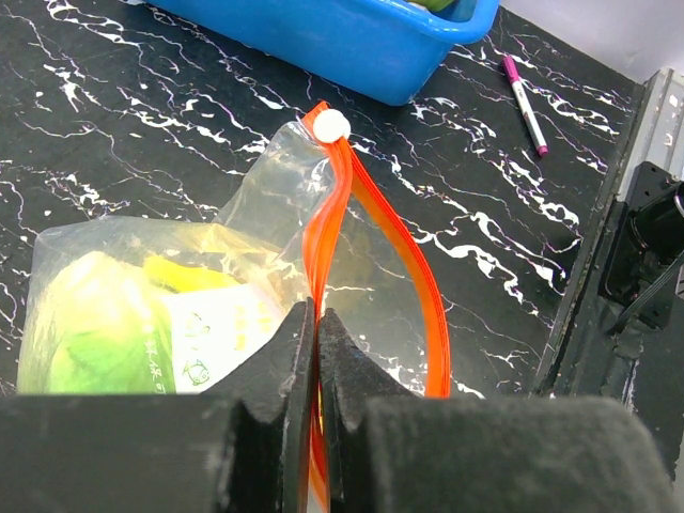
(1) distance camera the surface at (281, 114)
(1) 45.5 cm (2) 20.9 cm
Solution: (1)
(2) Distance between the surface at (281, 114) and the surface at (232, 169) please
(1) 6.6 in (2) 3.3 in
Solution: (2)
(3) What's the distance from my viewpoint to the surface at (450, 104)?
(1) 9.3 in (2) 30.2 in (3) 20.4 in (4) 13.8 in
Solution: (3)
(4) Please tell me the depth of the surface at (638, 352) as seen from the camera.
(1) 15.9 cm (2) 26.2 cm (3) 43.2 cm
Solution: (3)
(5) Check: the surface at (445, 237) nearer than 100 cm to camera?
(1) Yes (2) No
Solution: (1)
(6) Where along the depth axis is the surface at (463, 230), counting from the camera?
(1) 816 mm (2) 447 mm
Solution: (2)
